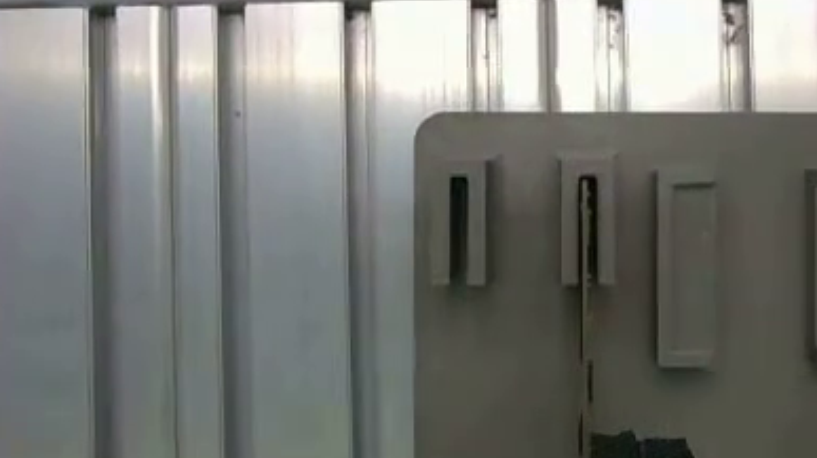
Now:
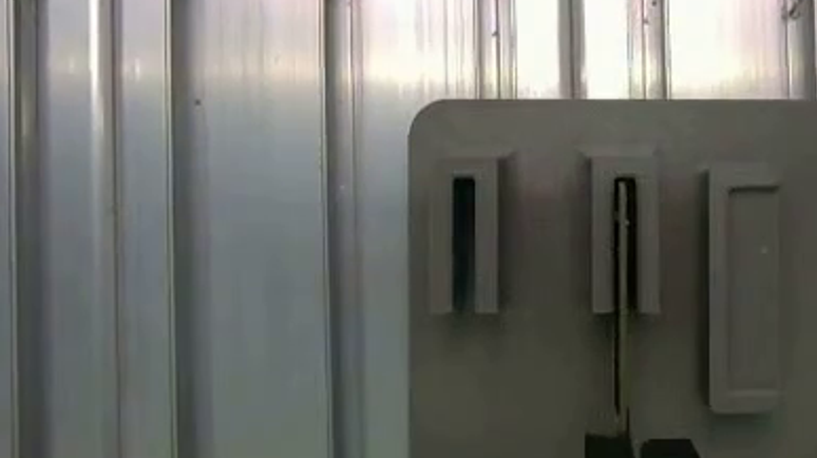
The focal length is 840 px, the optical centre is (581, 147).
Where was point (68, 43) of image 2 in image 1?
[133, 65]
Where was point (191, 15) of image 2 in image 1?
[233, 42]
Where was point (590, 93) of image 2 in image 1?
[562, 107]
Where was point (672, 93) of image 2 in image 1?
[630, 106]
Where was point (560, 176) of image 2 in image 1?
[536, 175]
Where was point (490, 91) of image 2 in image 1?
[481, 105]
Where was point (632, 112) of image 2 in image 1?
[595, 123]
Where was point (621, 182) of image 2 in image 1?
[585, 180]
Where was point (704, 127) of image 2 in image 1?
[655, 135]
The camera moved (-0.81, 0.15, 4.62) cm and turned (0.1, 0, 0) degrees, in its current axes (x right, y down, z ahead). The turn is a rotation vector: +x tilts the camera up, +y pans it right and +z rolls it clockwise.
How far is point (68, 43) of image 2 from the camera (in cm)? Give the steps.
Same point in image 1: (133, 65)
Lens distortion: small
With the camera's turn undone = (133, 65) rotated by (-0.1, 0, 0) degrees = (133, 66)
Disparity in x = 133 − 68 = 65 px
Pixels from centre = 133 − 581 = -448 px
Depth = (focal length × move right − pixels from centre × move ahead) / disparity = (840 × (-0.81) − (-448) × 4.62) / 65 = (-680.4 − (-2069.76)) / 65 = 1389.36 / 65 = 21.4 cm
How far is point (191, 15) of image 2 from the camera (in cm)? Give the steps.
Same point in image 1: (233, 42)
Lens distortion: small
With the camera's turn undone = (233, 42) rotated by (-0.1, 0, 0) degrees = (233, 43)
Disparity in x = 233 − 191 = 42 px
Pixels from centre = 233 − 581 = -348 px
Depth = (focal length × move right − pixels from centre × move ahead) / disparity = (840 × (-0.81) − (-348) × 4.62) / 42 = (-680.4 − (-1607.76)) / 42 = 927.36 / 42 = 22.1 cm
